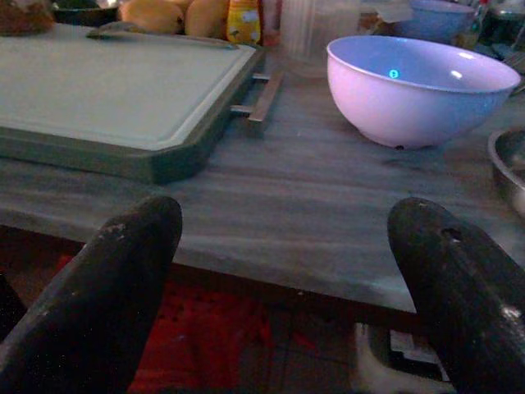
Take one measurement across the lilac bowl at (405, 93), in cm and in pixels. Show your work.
True size ~ 11.7 cm
Edge pixels: (328, 84), (501, 105)
Apparent size = sqrt((501 - 328)**2 + (105 - 84)**2) = 174 px
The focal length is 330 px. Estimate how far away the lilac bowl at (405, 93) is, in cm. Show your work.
Depth = focal length * true size / apparent size = 330 * 11.7 / 174 = 22.2 cm
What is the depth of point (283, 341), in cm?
83.6
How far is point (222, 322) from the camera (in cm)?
46.2
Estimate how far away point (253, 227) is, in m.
0.187
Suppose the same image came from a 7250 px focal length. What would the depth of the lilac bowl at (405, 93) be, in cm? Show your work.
Depth = focal length * true size / apparent size = 7250 * 11.7 / 174 = 487.5 cm
